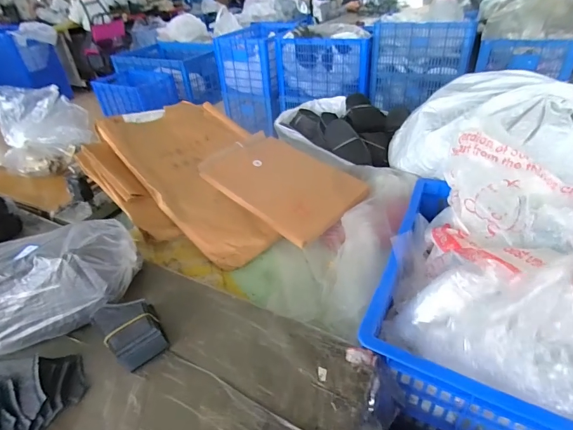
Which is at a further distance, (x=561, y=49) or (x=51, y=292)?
(x=561, y=49)

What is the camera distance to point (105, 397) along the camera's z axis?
0.50m

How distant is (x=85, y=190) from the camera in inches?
32.27

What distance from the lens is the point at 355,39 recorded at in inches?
82.03

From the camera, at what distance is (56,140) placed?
100.1 centimetres

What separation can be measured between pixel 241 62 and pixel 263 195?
1916mm

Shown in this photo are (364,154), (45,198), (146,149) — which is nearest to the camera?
(146,149)

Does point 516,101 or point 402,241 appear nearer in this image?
point 402,241

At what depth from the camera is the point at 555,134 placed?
69.4cm

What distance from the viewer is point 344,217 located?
28.27 inches

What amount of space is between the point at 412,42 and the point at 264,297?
6.263ft

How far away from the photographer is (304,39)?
2.17 meters

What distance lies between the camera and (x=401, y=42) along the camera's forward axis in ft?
6.67

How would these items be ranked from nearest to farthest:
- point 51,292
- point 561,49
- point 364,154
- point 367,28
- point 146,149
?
point 51,292 → point 146,149 → point 364,154 → point 561,49 → point 367,28

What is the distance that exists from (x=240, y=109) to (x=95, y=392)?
2.43 meters

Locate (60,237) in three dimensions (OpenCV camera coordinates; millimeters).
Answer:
(-372, 38, 581)

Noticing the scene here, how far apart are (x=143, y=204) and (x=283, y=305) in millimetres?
373

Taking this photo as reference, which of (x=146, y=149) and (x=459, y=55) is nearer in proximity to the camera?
(x=146, y=149)

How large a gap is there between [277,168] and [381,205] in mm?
280

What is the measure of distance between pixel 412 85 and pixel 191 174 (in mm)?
1761

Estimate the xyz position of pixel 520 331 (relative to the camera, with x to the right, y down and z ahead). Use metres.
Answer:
(0.274, 0.137, 0.415)

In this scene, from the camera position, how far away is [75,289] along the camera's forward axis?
542mm

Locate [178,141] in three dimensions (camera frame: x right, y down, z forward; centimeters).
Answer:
(-28.1, -18.9, 91.9)
